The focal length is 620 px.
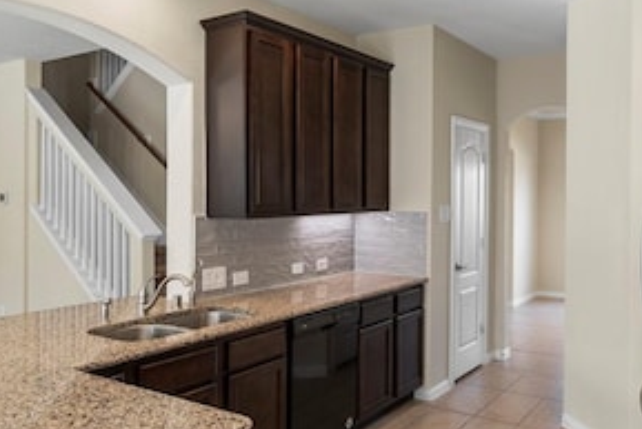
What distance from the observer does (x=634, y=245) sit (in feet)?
11.0

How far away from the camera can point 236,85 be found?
3433 mm

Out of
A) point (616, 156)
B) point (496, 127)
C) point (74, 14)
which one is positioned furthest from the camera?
point (496, 127)

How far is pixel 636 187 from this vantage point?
10.9 ft

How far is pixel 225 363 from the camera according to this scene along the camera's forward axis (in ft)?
10.1

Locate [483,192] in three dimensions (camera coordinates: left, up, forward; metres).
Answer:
(-1.44, 0.21, 5.37)

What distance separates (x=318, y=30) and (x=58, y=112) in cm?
277

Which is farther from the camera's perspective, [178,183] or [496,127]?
[496,127]

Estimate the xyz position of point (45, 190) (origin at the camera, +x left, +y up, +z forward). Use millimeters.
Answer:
(2420, 248, 5802)

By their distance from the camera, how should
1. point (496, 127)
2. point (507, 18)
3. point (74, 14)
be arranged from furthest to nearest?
point (496, 127) → point (507, 18) → point (74, 14)

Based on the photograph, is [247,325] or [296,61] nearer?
[247,325]

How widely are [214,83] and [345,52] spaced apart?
1.05m

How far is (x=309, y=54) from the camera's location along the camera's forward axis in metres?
3.91

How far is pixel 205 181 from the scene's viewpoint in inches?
142

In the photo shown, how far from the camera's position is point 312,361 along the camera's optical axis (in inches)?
142

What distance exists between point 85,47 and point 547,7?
12.4 feet

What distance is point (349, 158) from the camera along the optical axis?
14.1 ft

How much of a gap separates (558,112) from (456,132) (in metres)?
1.46

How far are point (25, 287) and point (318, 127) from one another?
3.54 metres

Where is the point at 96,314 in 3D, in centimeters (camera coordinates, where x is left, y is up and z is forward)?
(109, -48, 327)

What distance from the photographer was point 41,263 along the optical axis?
19.1ft

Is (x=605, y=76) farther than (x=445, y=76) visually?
No

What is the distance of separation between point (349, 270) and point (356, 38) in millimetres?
1828
